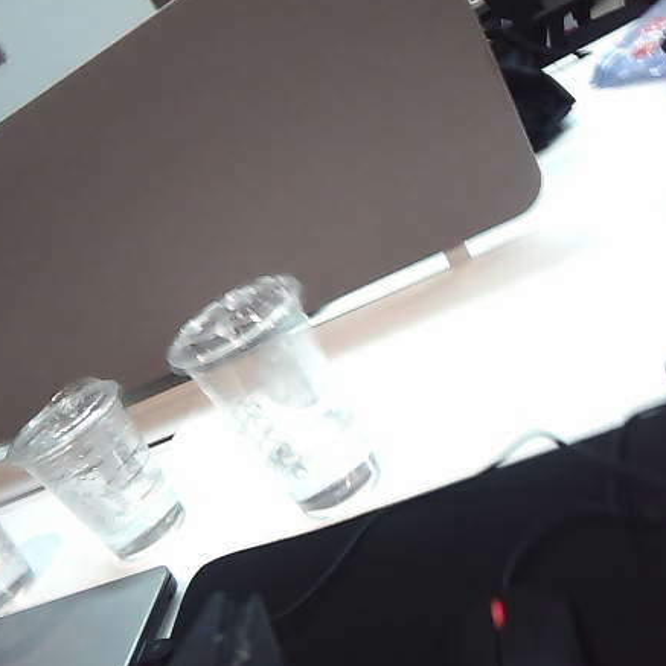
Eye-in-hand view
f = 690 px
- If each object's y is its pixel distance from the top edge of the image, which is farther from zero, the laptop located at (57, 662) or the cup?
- The laptop
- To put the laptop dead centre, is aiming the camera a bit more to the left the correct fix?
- Yes
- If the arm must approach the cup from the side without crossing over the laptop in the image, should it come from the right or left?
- Right
